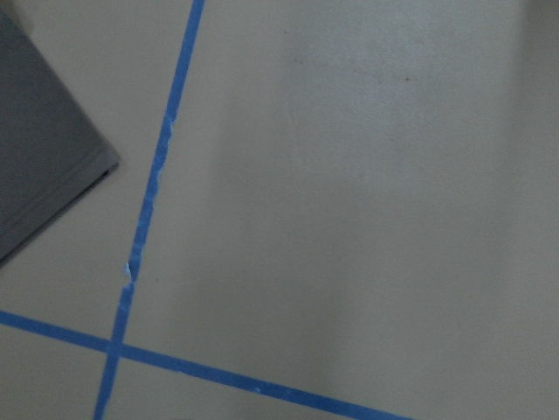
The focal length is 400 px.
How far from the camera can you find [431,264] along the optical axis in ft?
0.952

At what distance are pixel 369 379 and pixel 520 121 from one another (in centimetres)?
21.6

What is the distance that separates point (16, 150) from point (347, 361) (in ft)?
1.020

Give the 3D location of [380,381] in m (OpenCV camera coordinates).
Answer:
(0.071, 0.123, 0.286)

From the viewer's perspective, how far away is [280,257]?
30.1cm

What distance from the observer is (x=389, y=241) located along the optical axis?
0.294 metres

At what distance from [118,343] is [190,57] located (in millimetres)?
230

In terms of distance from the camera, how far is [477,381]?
28.0cm

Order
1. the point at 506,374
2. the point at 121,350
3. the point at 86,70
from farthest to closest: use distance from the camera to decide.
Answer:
the point at 86,70 → the point at 121,350 → the point at 506,374

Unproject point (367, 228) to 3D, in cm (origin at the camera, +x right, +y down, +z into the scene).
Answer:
(6.4, 1.5, 29.7)

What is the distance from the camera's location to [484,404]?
0.912ft

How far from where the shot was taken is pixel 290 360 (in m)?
0.293

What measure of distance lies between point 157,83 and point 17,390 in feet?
0.863

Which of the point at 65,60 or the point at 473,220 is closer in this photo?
the point at 473,220

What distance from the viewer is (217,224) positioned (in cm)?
30.8

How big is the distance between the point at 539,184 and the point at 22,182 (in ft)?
1.302

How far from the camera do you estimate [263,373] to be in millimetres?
294

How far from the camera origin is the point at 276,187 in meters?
0.306

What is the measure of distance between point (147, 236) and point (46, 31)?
19.7 cm

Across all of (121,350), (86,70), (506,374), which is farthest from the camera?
(86,70)

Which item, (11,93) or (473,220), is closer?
(473,220)

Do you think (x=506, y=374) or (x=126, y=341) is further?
(x=126, y=341)

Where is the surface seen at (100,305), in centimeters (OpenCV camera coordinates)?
(-13.8, 7.5, 31.1)
